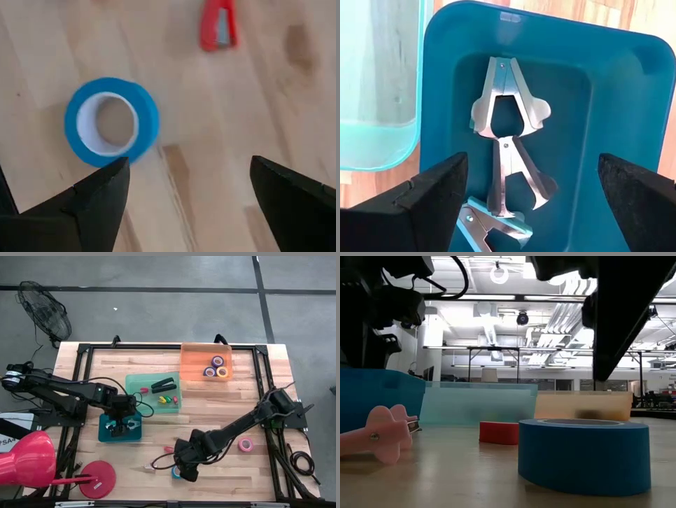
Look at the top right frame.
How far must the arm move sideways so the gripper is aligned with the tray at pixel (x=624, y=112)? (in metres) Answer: right 0.065 m
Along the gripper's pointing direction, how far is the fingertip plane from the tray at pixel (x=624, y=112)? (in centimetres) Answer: 5.1 cm
